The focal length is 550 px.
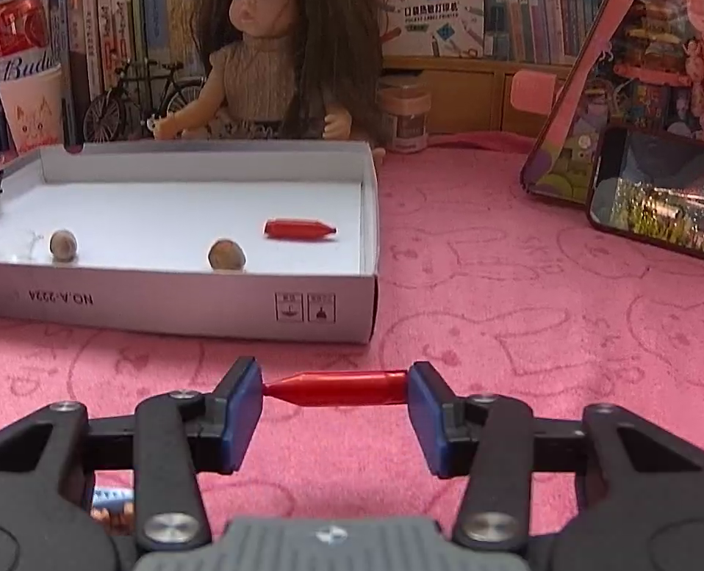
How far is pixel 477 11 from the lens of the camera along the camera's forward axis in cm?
52.4

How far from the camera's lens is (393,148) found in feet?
1.733

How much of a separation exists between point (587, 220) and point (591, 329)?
0.158m

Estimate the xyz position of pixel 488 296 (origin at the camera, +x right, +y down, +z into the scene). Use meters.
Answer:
(0.075, 0.006, 0.294)

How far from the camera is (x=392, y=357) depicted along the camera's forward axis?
0.805 ft

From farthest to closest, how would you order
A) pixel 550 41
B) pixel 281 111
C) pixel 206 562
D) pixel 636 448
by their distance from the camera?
pixel 550 41 > pixel 281 111 > pixel 636 448 > pixel 206 562

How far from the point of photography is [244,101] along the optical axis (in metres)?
0.490

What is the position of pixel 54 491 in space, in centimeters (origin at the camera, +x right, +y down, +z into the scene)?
(-3.9, 2.8, 6.2)

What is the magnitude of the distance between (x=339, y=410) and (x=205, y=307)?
3.07 inches

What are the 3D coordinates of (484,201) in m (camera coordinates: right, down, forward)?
(0.105, -0.066, 0.422)

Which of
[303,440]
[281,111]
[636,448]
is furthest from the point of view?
[281,111]

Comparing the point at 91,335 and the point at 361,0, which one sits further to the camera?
the point at 361,0

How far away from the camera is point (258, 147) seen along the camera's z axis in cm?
43.4

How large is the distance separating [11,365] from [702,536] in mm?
262

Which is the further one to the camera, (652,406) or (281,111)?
(281,111)

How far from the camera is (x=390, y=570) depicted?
0.172 ft

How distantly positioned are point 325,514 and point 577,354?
0.143 m

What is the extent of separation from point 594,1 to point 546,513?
23.74 inches

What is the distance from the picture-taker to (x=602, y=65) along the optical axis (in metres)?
0.357

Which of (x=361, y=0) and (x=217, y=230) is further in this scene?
(x=361, y=0)

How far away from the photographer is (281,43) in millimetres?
456

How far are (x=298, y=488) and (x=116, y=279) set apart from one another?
128 millimetres

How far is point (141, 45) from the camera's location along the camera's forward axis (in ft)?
1.821
